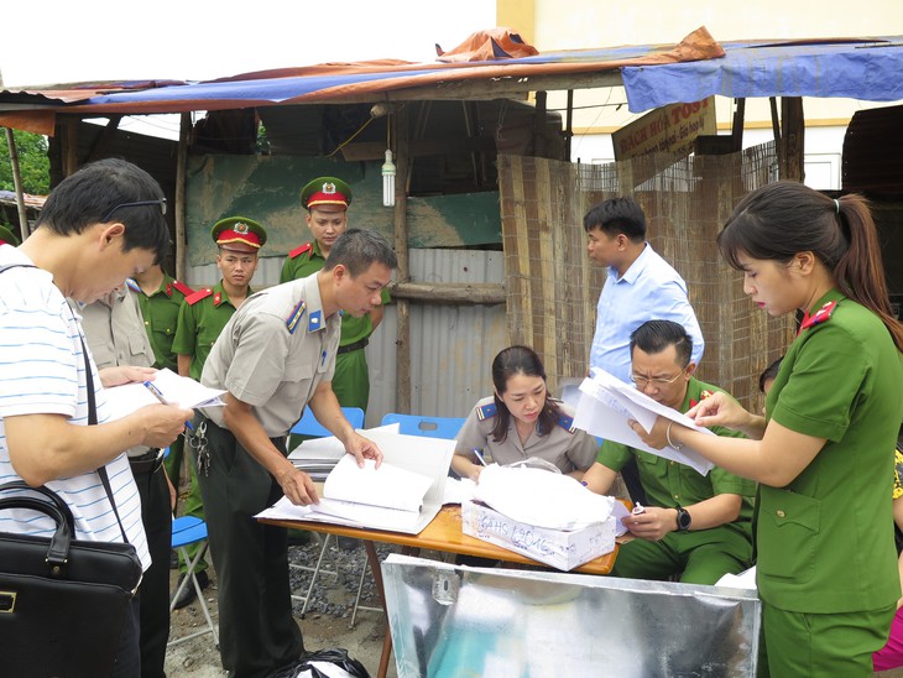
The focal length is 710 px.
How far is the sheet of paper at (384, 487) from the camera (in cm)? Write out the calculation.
Opposite edges: (328, 474), (424, 497)
Physical size: about 35.3 cm
Size in pixels = sqrt((424 - 328)^2 + (497 - 474)^2) = 99 px
Depth = focal length * physical size / size in pixels = 710 * 35.3 / 99 = 253.2 cm
